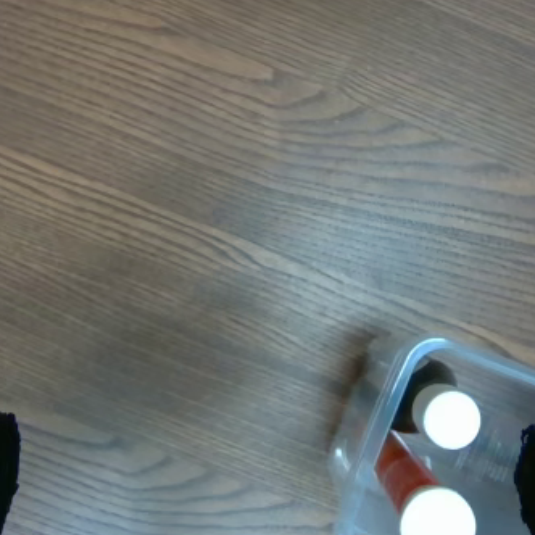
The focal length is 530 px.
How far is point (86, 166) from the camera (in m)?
0.365
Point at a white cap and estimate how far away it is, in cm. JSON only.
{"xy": [437, 519], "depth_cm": 23.7}
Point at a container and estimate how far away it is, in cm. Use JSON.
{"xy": [524, 398], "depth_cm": 38.3}
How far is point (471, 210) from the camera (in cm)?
38.3
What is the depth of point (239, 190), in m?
0.372
